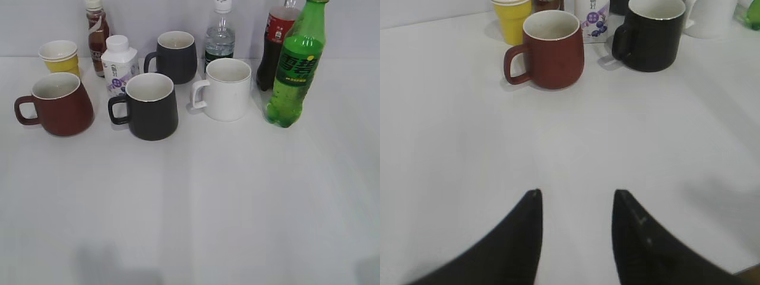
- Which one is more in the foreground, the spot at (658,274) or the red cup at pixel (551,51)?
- the spot at (658,274)
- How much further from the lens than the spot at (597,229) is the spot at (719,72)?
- 155 mm
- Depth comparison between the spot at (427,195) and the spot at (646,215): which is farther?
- the spot at (427,195)
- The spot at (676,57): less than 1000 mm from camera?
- yes
